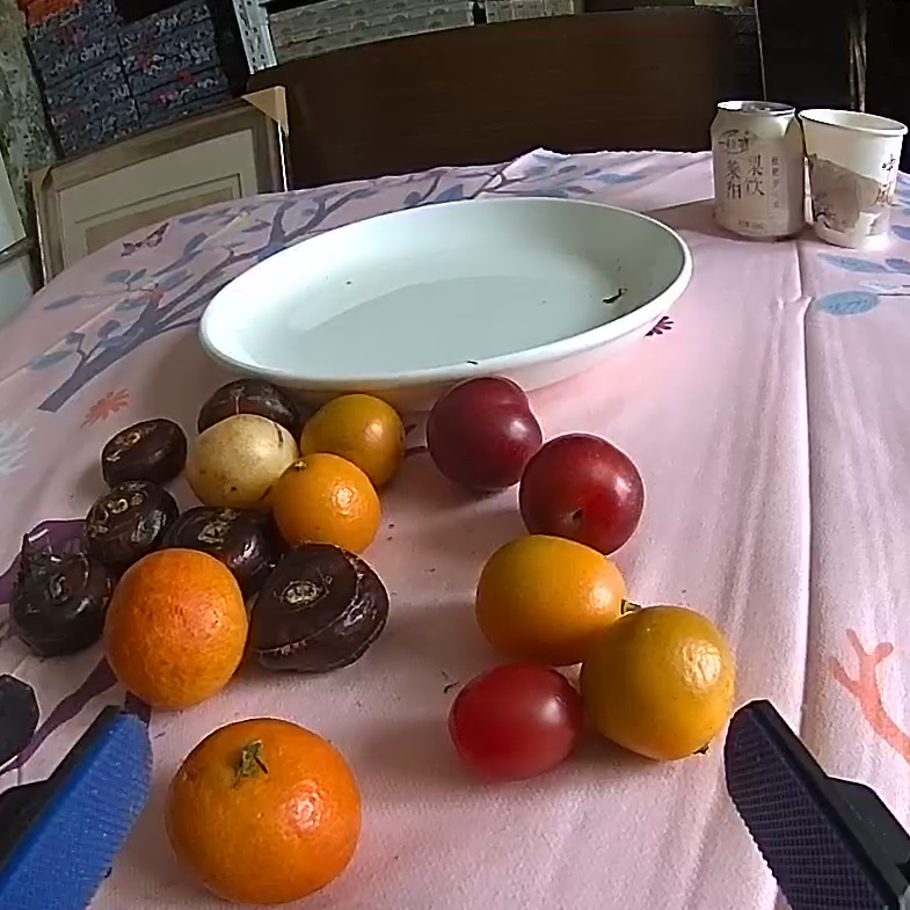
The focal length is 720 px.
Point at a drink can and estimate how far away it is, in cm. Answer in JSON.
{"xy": [756, 169], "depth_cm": 38.7}
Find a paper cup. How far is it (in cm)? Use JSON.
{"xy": [849, 175], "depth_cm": 35.3}
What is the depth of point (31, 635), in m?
0.220
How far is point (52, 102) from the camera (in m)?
1.301
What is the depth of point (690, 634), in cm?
15.4
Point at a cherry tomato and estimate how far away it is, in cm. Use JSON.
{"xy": [515, 720], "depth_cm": 15.7}
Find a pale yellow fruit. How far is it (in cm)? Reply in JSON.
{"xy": [240, 459], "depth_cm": 24.7}
